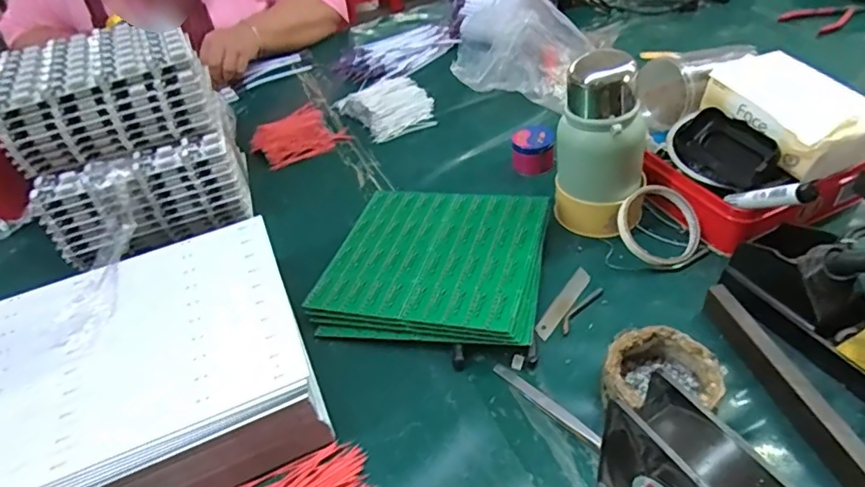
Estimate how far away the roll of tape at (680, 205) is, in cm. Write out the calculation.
Edges: (617, 226), (700, 227)
Actual span ≈ 8.6 cm
Apparent span = sqrt((700 - 617)^2 + (227 - 226)^2) = 83 px
Focal length ≈ 550 px
Depth = focal length * actual span / apparent span = 550 * 8.6 / 83 = 57.0 cm
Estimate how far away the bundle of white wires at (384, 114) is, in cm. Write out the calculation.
Edges: (343, 115), (424, 88)
Actual span ≈ 13.2 cm
Apparent span = sqrt((424 - 343)^2 + (115 - 88)^2) = 85 px
Depth = focal length * actual span / apparent span = 550 * 13.2 / 85 = 85.4 cm
